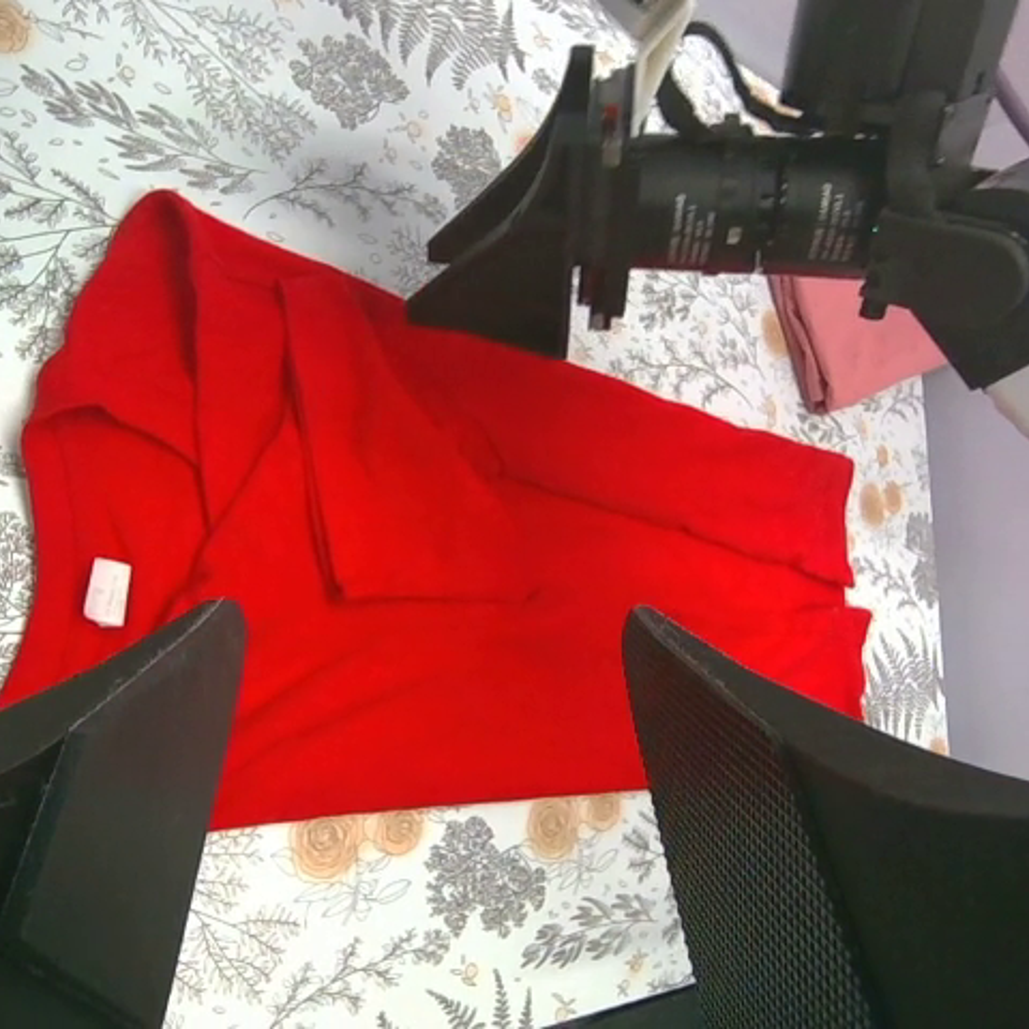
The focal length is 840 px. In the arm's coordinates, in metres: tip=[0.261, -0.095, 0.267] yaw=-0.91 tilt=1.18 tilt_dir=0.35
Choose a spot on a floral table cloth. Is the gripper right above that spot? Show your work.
Floral table cloth: at (333, 127)
Going straight down, the gripper lands at: (74, 661)
Gap right in the image ~ 0.106 m
Gap up in the image ~ 0.288 m
Image right, in the arm's axes = (cos(yaw), sin(yaw)) = (cos(-0.91), sin(-0.91)) = (0.614, -0.790)
Image up, in the arm's axes = (-sin(yaw), cos(yaw)) = (0.790, 0.614)
Move = gap right * image right + gap up * image up = 0.106 * (0.614, -0.790) + 0.288 * (0.790, 0.614) = (0.293, 0.093) m
New position = tip + move = (0.261, -0.095) + (0.293, 0.093) = (0.554, -0.002) m
Distance to move = sqrt(0.293**2 + 0.093**2) = 0.307 m
Lined up (within 0.02 m)? 0.307 >= 0.02, so no
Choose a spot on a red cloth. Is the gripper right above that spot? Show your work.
Red cloth: at (438, 515)
Going straight down, the gripper lands at: (74, 661)
Gap right in the image ~ 0.174 m
Gap up in the image ~ 0.081 m
Image right, in the arm's axes = (cos(yaw), sin(yaw)) = (cos(-0.91), sin(-0.91)) = (0.614, -0.790)
Image up, in the arm's axes = (-sin(yaw), cos(yaw)) = (0.790, 0.614)
Move = gap right * image right + gap up * image up = 0.174 * (0.614, -0.790) + 0.081 * (0.790, 0.614) = (0.171, -0.088) m
New position = tip + move = (0.261, -0.095) + (0.171, -0.088) = (0.432, -0.183) m
Distance to move = sqrt(0.171**2 + (-0.088)**2) = 0.192 m
Lined up (within 0.02 m)? 0.192 >= 0.02, so no
